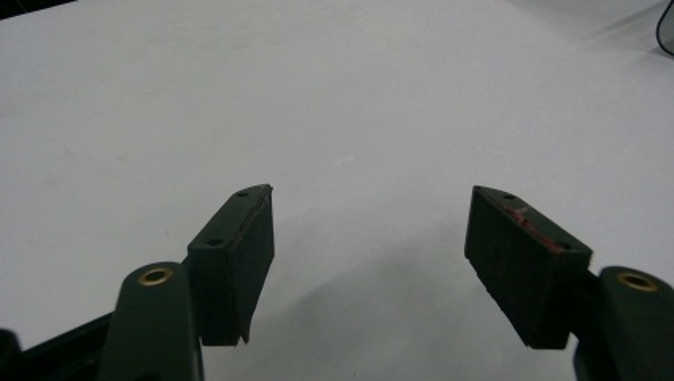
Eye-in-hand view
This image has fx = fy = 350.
How far away from the viewer does pixel (77, 173) sit, in centimeters?

17.0 centimetres

Between pixel (355, 296) and pixel (105, 223), which is further from where the shot was taken?

Pixel (105, 223)

Give me the direct distance from pixel (105, 223) to pixel (450, 335). Report lengths in centimeters.

14.7 centimetres

Measure the straight-line distance from pixel (383, 297) to pixel (77, 173). Report lengths in centimeters.

16.1 centimetres

Pixel (148, 248) farther than pixel (383, 297) by, in centimeters?

2.1 centimetres

